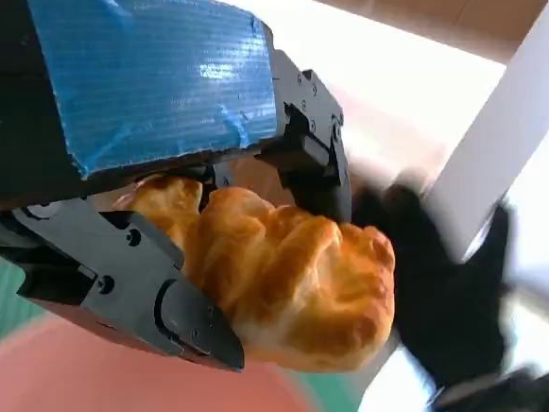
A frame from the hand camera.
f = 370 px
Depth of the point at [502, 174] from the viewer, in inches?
32.6 inches

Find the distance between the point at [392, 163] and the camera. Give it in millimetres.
1828 millimetres

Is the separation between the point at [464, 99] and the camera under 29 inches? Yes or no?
no

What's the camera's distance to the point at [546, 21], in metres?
0.830 metres

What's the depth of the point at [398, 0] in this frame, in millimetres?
1670 millimetres

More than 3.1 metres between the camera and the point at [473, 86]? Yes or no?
no

